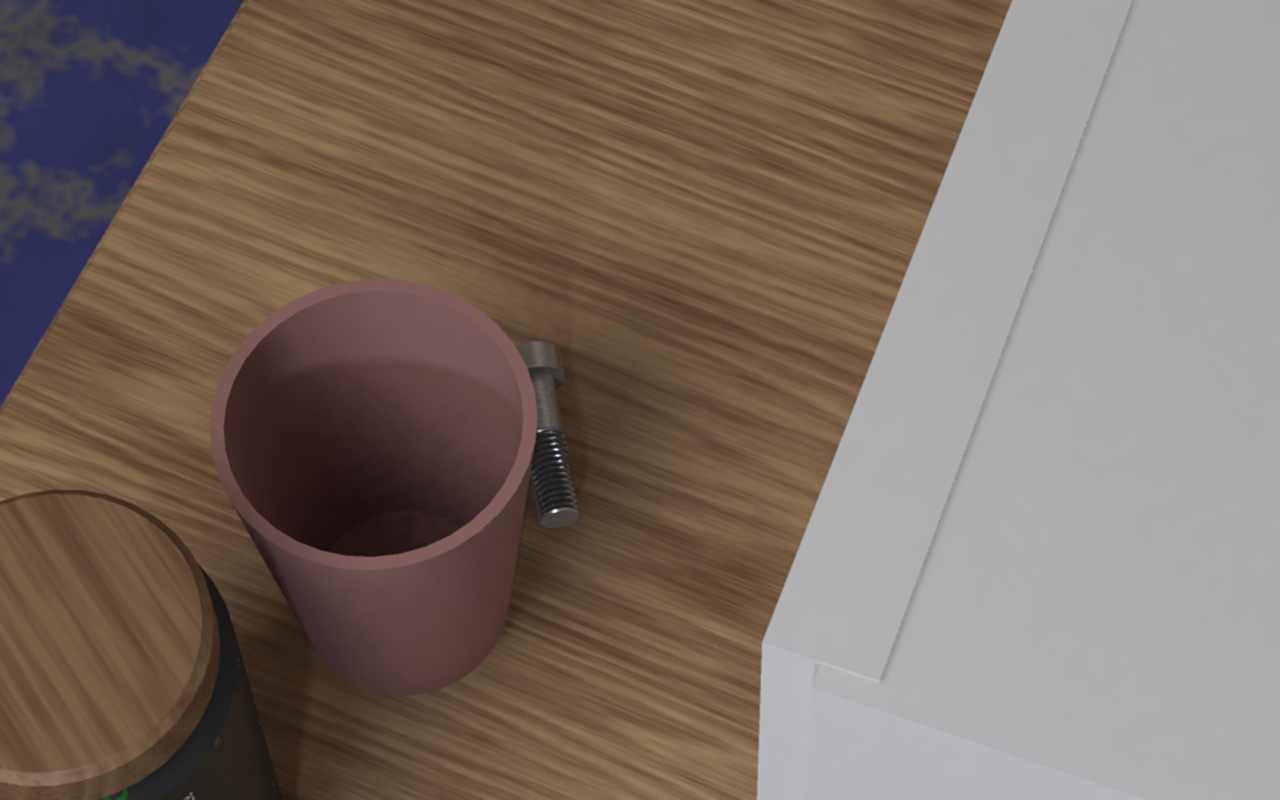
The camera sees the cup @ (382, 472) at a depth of 849 mm.
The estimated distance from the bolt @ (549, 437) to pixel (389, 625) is 85 mm.
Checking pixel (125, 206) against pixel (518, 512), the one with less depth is pixel (518, 512).
